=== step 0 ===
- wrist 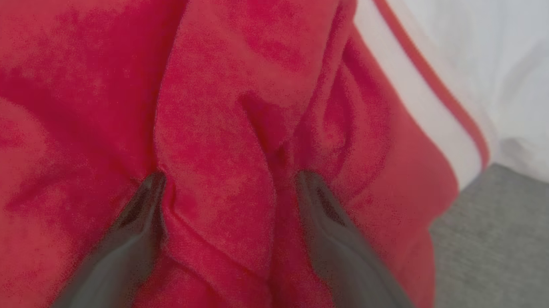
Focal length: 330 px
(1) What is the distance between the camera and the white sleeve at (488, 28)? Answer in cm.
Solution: 11.7
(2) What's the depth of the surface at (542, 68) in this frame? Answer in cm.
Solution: 11.6
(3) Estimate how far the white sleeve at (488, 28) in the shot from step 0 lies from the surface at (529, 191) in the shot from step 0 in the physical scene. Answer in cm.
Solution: 5.7
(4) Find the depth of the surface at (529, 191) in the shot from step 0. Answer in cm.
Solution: 11.2
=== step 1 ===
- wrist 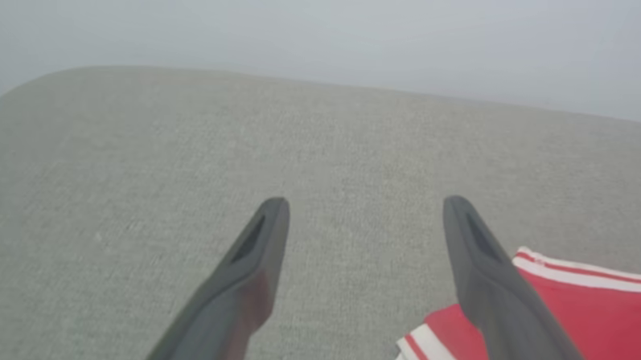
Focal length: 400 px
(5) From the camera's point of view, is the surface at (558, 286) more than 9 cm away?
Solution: Yes.
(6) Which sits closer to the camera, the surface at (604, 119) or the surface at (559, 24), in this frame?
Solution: surface at (604, 119)
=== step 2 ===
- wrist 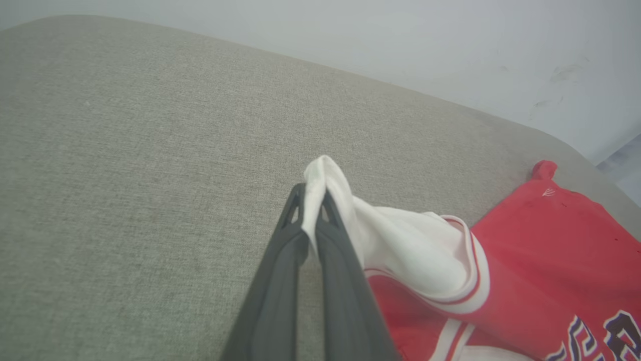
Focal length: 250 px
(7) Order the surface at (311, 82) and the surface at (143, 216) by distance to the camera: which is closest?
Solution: surface at (143, 216)
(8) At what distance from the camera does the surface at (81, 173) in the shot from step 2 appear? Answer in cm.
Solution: 16.0
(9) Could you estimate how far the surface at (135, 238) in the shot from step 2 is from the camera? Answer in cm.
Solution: 14.4
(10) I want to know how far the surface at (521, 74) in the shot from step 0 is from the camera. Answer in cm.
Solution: 11.5
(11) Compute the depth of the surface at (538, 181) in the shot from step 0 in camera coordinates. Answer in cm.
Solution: 11.2
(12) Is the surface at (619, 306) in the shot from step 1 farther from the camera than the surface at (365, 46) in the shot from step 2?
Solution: No.
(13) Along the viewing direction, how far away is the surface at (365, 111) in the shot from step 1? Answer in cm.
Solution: 37.8
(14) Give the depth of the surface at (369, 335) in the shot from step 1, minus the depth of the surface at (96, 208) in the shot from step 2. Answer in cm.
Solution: 4.8
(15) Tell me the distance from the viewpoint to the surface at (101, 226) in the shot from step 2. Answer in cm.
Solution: 14.3
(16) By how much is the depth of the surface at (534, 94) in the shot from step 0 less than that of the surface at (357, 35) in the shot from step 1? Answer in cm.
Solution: 44.6
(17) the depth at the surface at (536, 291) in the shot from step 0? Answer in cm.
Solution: 10.7
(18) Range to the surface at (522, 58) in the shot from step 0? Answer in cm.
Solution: 11.5
